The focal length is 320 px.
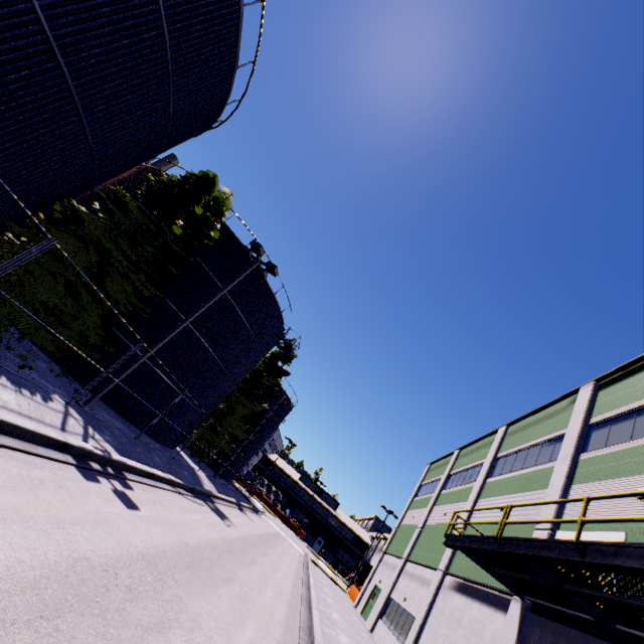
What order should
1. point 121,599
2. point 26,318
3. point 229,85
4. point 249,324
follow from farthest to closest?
point 249,324
point 229,85
point 26,318
point 121,599

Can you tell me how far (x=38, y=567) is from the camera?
3934 mm

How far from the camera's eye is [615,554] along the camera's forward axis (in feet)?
17.8

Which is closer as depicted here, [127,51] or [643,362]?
[127,51]

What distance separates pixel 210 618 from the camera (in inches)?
247

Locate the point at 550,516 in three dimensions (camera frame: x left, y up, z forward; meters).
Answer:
(-8.76, -7.45, 12.33)

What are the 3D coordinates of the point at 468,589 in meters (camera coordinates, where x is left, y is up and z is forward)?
(-6.75, -12.31, 14.84)

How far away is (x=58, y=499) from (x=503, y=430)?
2394 cm

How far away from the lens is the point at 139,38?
8.90 meters

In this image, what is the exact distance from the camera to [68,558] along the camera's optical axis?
14.8 feet

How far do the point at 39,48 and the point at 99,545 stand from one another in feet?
34.8

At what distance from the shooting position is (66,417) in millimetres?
10289

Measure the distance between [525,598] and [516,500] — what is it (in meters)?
5.39

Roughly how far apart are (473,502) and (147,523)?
18.7 metres

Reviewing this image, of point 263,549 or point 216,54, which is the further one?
point 263,549

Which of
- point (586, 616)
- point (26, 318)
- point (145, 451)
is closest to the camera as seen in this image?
point (586, 616)

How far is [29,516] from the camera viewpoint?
4613 millimetres

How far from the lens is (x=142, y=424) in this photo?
62.8ft

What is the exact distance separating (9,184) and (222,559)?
42.4 feet

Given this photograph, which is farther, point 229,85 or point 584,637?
point 229,85

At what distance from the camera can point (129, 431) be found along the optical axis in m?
16.1

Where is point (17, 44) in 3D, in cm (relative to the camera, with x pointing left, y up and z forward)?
(671, 611, 709)

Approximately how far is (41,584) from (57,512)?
1851 millimetres
